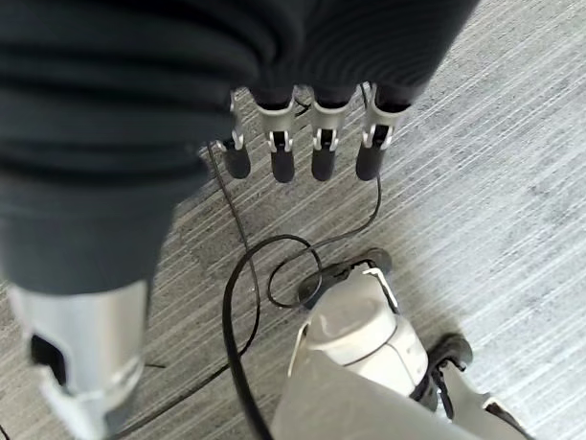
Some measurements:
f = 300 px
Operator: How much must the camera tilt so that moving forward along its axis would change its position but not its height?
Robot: 88°
